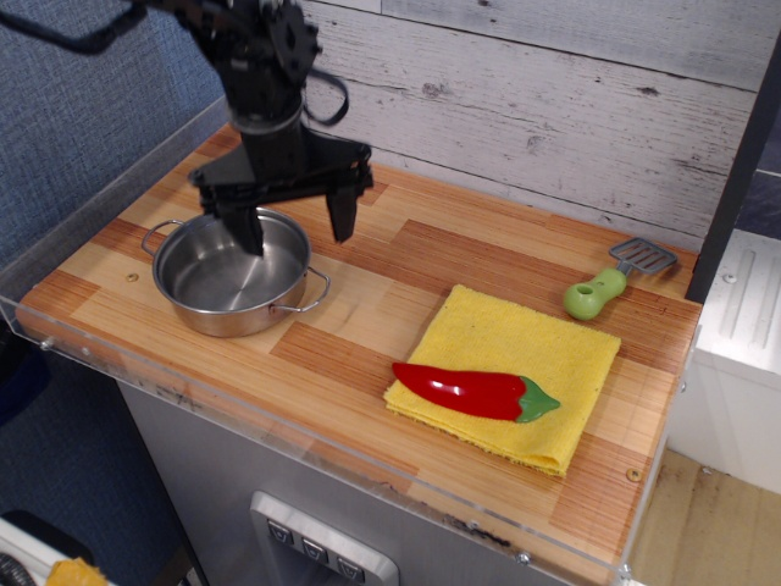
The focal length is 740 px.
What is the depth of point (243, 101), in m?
0.363
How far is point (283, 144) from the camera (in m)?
0.387
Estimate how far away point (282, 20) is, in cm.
32.3
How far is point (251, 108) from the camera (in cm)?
36.5
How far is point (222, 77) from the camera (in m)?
0.352
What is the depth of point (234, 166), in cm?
41.3
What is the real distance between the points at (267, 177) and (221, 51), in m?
0.079
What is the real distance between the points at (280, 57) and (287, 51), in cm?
0.5
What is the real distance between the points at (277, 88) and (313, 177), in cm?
8.2
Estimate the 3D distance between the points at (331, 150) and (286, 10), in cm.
10.2
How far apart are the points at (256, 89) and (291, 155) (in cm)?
4.9
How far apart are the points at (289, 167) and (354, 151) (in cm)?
3.8
